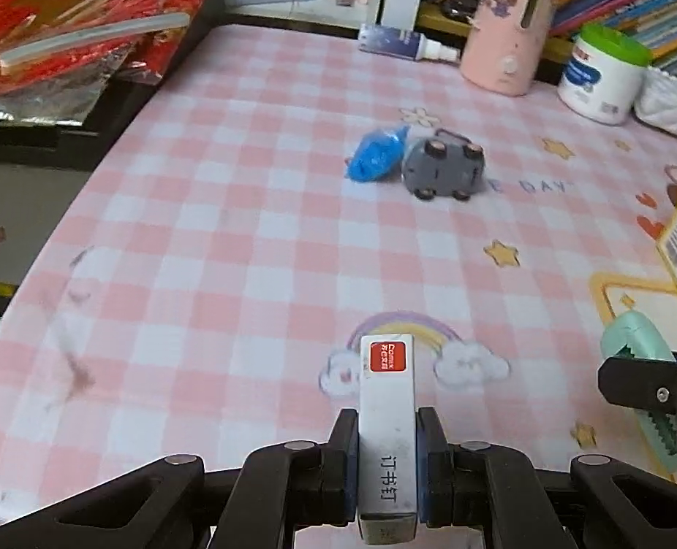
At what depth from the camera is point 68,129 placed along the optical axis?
405mm

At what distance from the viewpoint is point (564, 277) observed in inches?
14.43

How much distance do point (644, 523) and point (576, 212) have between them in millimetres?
409

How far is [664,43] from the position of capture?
66.5 cm

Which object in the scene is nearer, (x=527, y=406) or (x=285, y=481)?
(x=285, y=481)

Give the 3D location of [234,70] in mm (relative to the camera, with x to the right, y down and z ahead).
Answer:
(-111, -210, 532)

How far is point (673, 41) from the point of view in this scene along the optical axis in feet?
2.16

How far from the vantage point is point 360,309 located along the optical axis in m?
0.32

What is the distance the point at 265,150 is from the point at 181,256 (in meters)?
0.14

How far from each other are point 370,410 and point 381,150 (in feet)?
0.95

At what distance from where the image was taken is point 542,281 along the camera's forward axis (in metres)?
0.36

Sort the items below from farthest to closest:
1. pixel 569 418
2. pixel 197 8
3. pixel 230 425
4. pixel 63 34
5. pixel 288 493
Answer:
pixel 197 8, pixel 63 34, pixel 569 418, pixel 230 425, pixel 288 493

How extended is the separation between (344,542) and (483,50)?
53.5cm

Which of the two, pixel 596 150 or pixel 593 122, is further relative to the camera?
pixel 593 122

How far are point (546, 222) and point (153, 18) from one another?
0.39 meters

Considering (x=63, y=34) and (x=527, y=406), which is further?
(x=63, y=34)

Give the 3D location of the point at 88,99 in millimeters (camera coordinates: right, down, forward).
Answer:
(-184, -127, 354)

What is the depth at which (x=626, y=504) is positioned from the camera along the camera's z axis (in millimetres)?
70

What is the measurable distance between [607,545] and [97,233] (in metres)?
0.34

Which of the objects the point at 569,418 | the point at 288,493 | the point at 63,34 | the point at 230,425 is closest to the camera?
the point at 288,493

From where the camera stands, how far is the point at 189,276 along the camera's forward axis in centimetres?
31.8

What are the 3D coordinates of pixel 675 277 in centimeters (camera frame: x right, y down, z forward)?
(27.3, 0.1, 38.6)

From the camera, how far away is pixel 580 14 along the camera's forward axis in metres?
0.66
